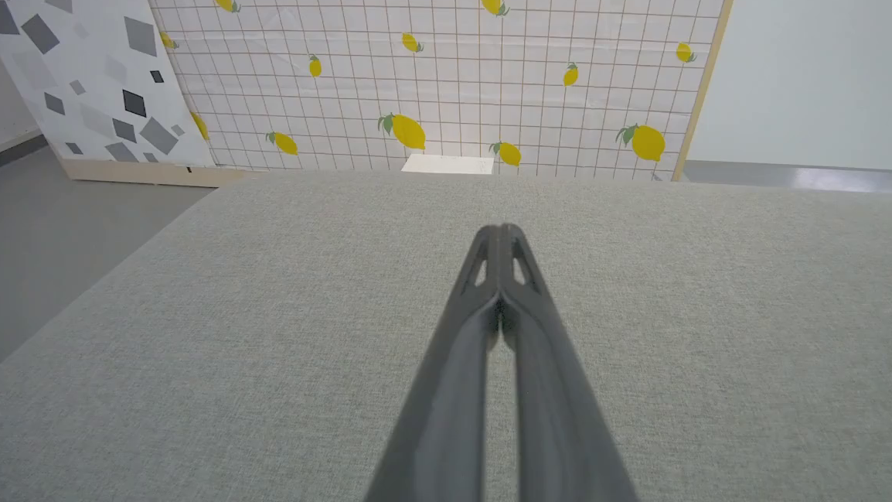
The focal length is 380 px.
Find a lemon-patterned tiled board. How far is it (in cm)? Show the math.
Pixel: (367, 54)
Edge pixels: (172, 62), (706, 62)
Size in pixels = 706 - 172 = 534 px
Physical size ≈ 125.4 cm
Distance = focal length · physical size / size in pixels = 380 · 125.4 / 534 = 89.2 cm
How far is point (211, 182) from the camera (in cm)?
109.4
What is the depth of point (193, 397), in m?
0.216
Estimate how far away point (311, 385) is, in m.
0.221
